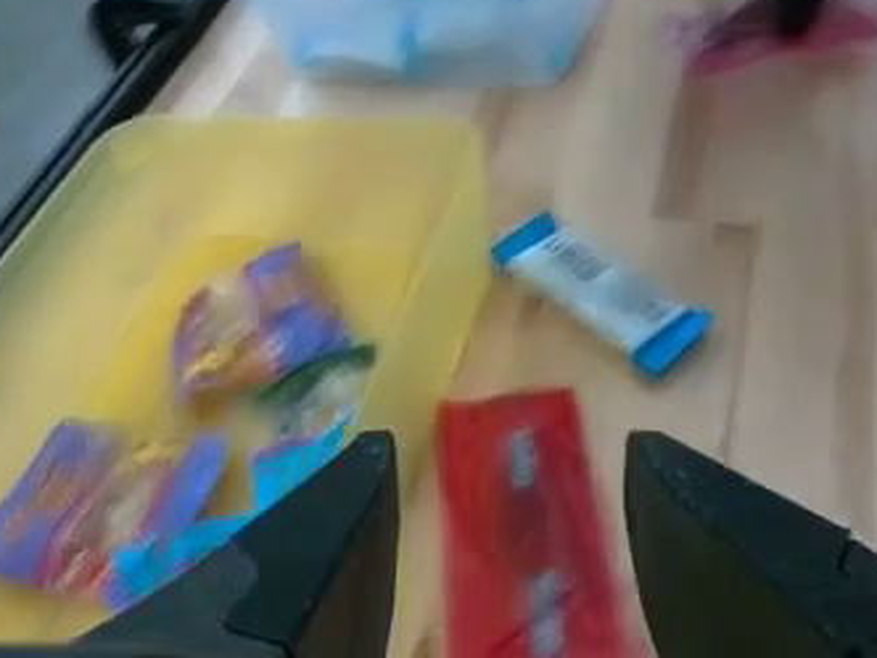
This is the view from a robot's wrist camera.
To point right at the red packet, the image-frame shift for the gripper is down.
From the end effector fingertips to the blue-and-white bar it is 23.1 centimeters.
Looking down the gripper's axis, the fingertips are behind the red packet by 13.7 centimeters.
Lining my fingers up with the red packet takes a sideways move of 1.7 centimeters right.
